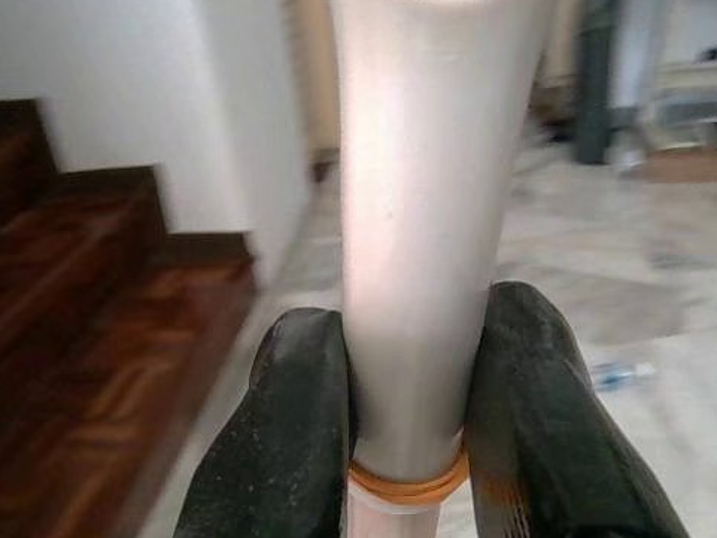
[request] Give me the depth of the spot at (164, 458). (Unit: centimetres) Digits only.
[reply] 90.3
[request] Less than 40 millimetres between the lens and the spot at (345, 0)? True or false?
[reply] False.
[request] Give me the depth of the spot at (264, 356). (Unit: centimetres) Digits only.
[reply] 8.3
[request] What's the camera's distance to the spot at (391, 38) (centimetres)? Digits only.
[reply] 6.2
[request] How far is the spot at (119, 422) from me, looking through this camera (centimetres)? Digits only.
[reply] 90.8
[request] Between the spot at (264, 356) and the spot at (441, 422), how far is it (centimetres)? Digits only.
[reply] 2.8
